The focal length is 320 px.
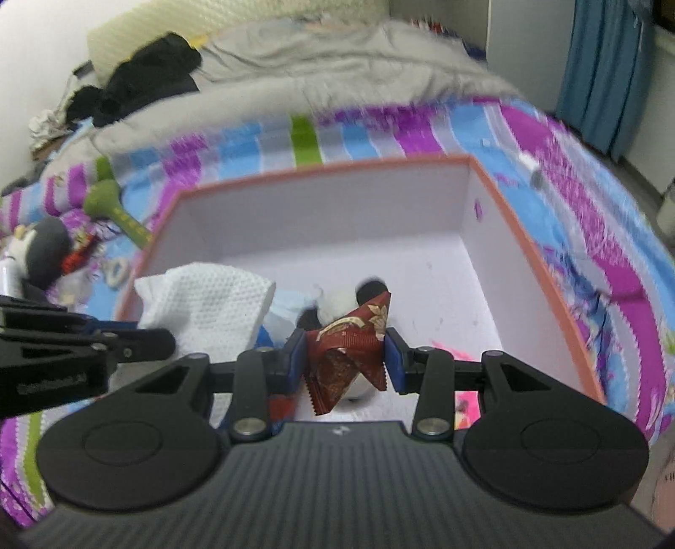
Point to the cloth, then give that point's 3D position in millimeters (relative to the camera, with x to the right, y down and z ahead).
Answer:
(206, 300), at (-86, 24, 186)

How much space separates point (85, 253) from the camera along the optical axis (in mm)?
431

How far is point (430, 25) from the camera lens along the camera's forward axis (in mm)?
1442

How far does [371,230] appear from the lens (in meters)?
0.375

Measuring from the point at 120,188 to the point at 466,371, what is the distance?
0.706 metres

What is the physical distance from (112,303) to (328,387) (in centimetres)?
39.7

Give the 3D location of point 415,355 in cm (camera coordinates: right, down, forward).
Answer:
(2.6, 3.3, 10.8)

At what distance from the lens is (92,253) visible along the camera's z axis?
17.52 inches

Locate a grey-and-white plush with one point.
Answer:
[37,253]

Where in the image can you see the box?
[321,172]

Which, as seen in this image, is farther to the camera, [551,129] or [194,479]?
[551,129]

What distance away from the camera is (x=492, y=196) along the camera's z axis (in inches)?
10.55

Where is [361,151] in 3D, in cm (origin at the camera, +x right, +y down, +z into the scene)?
(3.4, -19.4, 52.3)

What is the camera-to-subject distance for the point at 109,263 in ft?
1.319

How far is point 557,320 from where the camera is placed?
0.176m

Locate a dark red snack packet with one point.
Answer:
[349,350]

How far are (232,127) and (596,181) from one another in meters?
0.672

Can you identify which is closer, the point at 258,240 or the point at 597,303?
the point at 597,303

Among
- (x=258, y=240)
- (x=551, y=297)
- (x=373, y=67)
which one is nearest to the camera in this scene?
(x=551, y=297)

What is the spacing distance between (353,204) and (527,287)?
20.4 cm

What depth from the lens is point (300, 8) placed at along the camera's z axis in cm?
129.6
